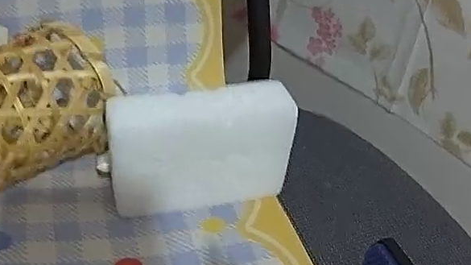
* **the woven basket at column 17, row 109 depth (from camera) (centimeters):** 25.4
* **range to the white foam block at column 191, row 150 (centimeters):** 26.5
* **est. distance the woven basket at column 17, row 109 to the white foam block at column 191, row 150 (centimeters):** 9.5
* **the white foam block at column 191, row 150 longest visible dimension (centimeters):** 10.3
